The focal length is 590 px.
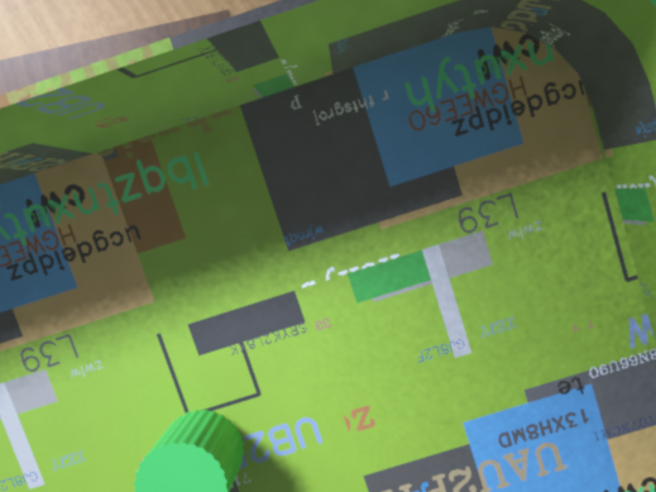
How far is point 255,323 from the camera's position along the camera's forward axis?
193 mm

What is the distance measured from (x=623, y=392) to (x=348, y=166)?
0.117 metres

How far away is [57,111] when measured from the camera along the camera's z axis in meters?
0.135

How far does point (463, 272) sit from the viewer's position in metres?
0.189

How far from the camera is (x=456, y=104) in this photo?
18.5cm

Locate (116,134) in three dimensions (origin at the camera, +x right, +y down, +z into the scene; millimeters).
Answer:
(-61, -32, 175)

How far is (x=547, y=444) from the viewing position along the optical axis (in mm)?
192

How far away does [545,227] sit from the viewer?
187mm

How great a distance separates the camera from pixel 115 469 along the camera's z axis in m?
0.199

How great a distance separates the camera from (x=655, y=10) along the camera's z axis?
0.130 m

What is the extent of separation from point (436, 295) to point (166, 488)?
0.101m

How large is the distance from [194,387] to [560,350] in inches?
4.79

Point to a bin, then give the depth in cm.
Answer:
(368,281), 19.0 cm

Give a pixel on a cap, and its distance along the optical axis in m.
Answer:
[190, 471], 0.170 m

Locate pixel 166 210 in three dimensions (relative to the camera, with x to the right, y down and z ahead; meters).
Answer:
(-0.052, -0.011, 0.191)

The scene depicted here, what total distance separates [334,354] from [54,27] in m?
0.137

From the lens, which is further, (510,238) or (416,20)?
(510,238)
